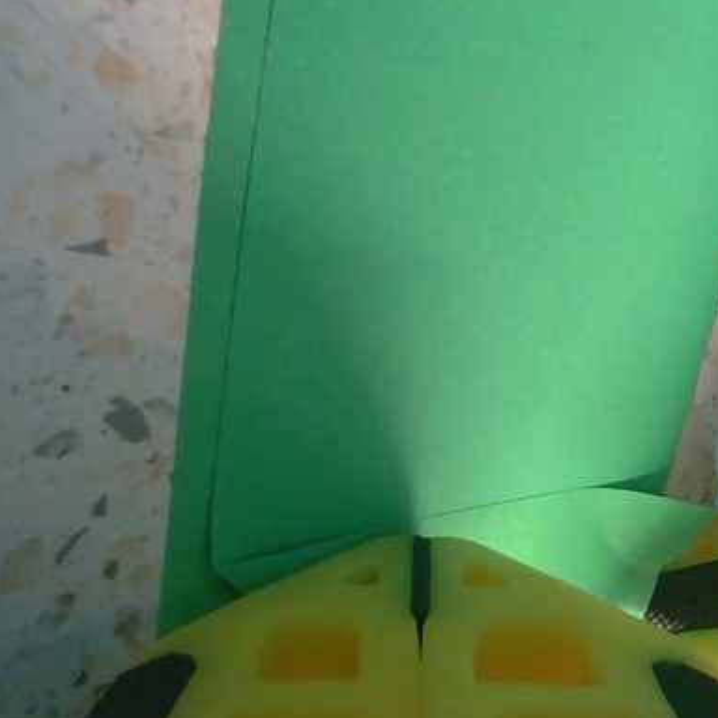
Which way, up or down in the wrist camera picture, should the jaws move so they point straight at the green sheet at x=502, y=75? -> up
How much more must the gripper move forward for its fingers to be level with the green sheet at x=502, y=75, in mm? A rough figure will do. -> 18
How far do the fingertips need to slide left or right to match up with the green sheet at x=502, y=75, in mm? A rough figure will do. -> right 8
